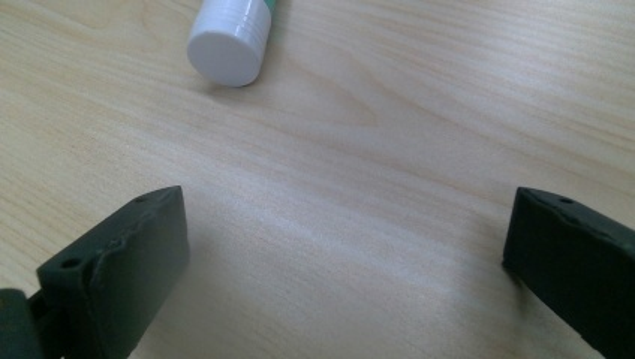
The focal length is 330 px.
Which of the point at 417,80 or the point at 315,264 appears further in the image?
the point at 417,80

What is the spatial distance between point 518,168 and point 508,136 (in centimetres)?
1.3

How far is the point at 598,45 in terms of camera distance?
13.6 centimetres

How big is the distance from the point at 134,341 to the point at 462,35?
0.156m

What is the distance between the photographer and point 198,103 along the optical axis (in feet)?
0.404

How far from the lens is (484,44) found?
137 mm

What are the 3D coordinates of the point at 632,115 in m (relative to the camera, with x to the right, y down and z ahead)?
(0.117, -0.023, 0.120)

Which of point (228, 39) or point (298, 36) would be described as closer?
point (228, 39)

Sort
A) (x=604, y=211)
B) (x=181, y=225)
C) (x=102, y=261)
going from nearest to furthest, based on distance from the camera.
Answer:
(x=102, y=261) < (x=181, y=225) < (x=604, y=211)

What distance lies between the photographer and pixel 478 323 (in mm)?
89

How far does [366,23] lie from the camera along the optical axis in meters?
0.143

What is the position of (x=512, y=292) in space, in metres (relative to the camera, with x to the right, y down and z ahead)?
(0.056, 0.032, 0.092)

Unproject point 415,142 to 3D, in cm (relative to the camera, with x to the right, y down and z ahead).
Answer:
(3.5, -1.3, 11.5)

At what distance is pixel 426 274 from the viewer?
95mm

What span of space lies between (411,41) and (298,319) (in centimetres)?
11.8

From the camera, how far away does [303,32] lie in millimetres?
140

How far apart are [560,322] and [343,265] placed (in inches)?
2.41

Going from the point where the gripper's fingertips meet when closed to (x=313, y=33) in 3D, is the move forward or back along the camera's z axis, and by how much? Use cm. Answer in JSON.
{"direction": "forward", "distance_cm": 2.8}

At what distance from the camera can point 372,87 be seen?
126mm

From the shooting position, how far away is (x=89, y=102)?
0.123m

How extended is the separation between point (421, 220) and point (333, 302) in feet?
0.122

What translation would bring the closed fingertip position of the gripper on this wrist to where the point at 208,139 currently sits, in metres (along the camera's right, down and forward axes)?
(-0.047, -0.020, 0.003)

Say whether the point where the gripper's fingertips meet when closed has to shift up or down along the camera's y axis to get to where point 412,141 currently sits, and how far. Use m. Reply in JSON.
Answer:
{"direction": "up", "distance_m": 0.020}

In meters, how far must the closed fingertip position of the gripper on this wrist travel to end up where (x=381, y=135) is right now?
0.027

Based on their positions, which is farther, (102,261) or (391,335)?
(391,335)

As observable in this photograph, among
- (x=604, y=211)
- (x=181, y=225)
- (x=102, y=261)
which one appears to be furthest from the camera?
(x=604, y=211)
